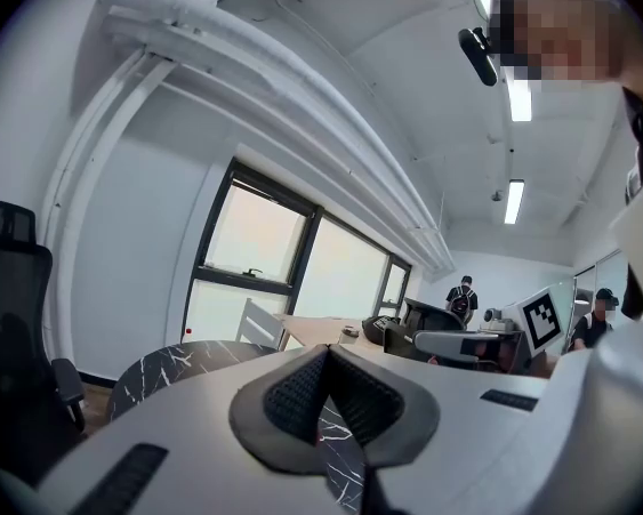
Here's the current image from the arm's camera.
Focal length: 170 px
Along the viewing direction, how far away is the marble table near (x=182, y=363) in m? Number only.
0.45
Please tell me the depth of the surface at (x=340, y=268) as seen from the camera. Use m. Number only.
2.08
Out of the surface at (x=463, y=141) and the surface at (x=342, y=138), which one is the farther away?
surface at (x=463, y=141)
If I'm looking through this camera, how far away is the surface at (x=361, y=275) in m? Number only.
2.36
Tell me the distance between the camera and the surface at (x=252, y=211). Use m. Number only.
1.41
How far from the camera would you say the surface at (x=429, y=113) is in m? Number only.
1.53
